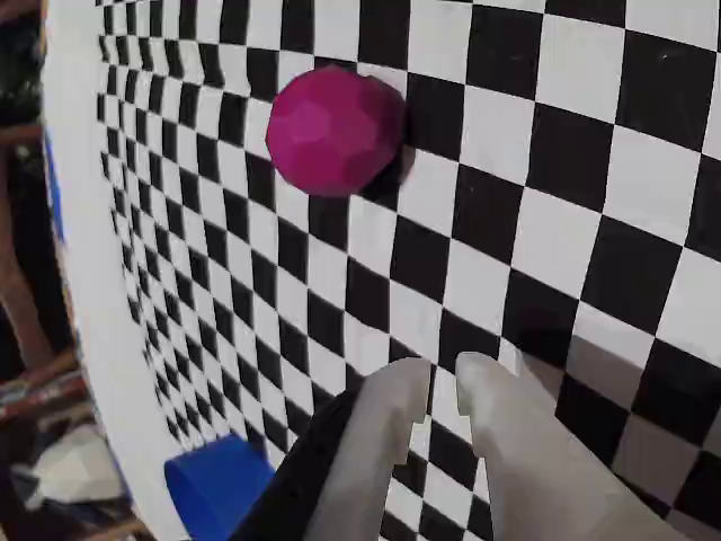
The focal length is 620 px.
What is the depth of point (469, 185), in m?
0.148
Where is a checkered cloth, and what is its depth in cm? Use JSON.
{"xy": [549, 228], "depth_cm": 13.4}
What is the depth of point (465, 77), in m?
0.139
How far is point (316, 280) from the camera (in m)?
0.206
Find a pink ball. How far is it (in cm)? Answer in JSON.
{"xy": [334, 134], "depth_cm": 13.8}
